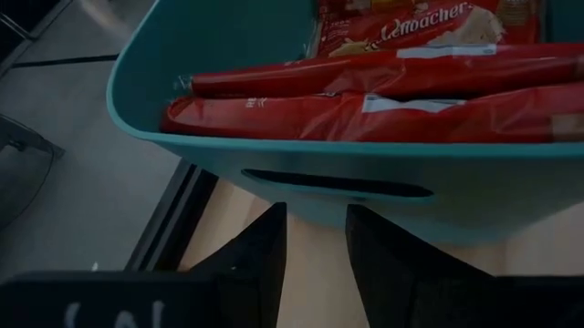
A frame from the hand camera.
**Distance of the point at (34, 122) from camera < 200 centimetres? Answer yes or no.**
No

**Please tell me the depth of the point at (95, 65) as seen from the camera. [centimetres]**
252.2 centimetres

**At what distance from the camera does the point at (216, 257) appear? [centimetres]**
6.6 centimetres

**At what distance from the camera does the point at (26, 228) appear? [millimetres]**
1774 millimetres

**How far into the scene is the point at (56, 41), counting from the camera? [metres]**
3.132 metres

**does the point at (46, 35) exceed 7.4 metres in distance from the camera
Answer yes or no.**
No

